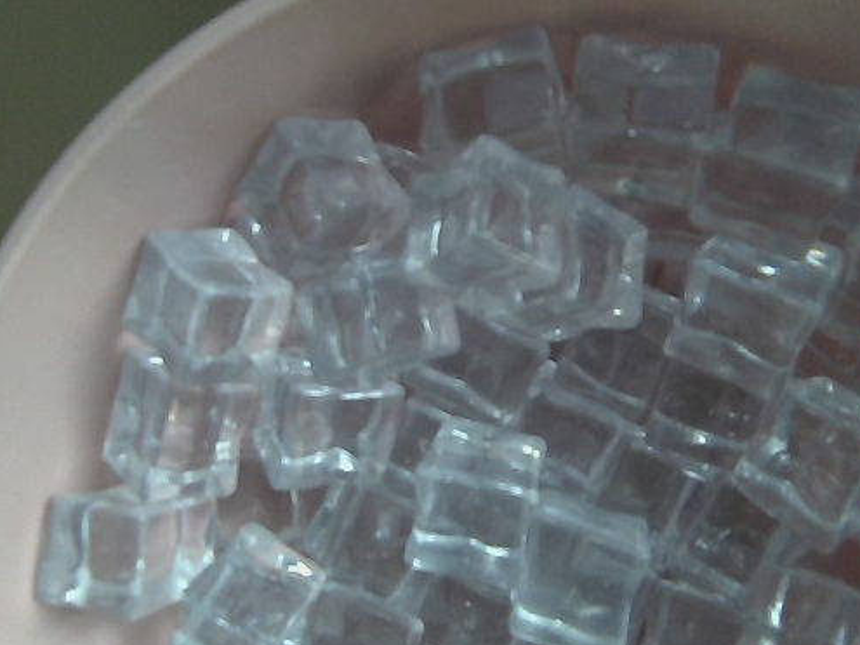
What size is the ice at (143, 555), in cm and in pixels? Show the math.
Actual span ≈ 2.9 cm
Endpoints: (43, 541), (205, 565)
Span in the image = √((205 - 43)² + (565 - 541)²) = 164 px
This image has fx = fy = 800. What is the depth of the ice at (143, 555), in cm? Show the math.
Distance from the camera = focal length · actual span / span in the image = 800 · 2.9 / 164 = 14.1 cm
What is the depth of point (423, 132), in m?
0.15
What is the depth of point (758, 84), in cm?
13.4
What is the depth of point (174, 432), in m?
0.15
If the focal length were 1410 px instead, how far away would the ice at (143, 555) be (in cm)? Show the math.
Distance from the camera = focal length · actual span / span in the image = 1410 · 2.9 / 164 = 24.9 cm
